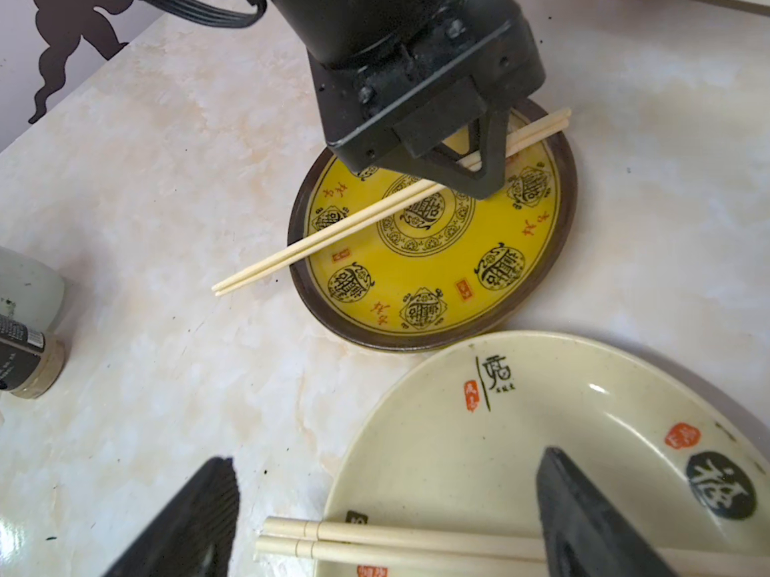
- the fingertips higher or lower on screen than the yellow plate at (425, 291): lower
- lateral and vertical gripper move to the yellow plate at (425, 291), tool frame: 1.8 cm right, 3.5 cm down
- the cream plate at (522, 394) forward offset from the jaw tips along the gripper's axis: 6.6 cm
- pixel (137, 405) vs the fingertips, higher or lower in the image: higher
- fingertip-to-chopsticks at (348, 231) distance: 15.2 cm
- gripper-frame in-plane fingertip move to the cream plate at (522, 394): 5.2 cm right, 4.5 cm down
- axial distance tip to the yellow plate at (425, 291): 11.8 cm
